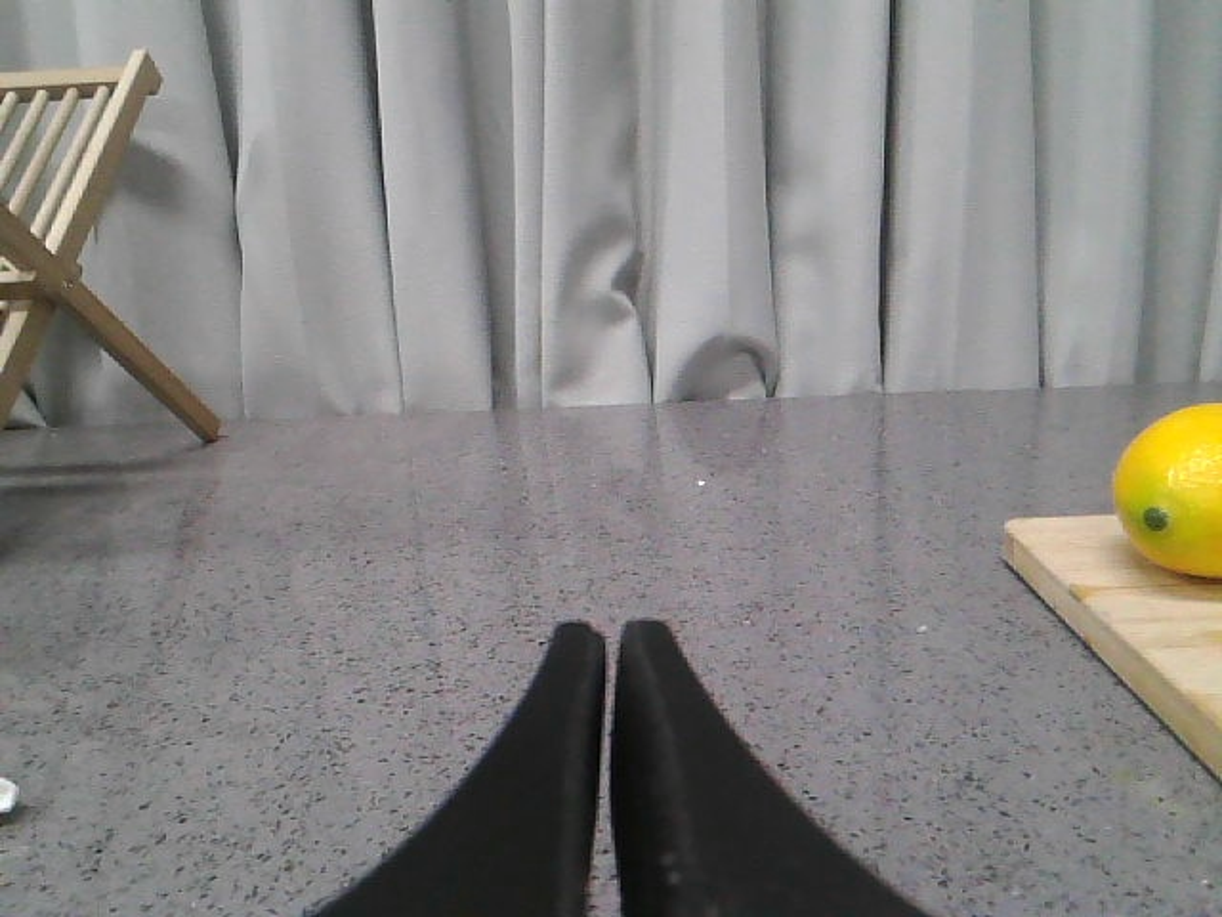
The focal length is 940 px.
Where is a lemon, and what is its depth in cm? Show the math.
Location: (1175, 490)
Opposite edges: (1167, 415), (1167, 568)
Span in pixels = 568 - 415 = 153 px
Real span ≈ 5.7 cm
Distance = focal length * real span / span in pixels = 940 * 5.7 / 153 = 35.0 cm
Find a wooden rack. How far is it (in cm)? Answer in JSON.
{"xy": [67, 213], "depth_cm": 55.3}
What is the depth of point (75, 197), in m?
0.560
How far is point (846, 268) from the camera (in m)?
0.712
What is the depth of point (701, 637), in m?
0.362
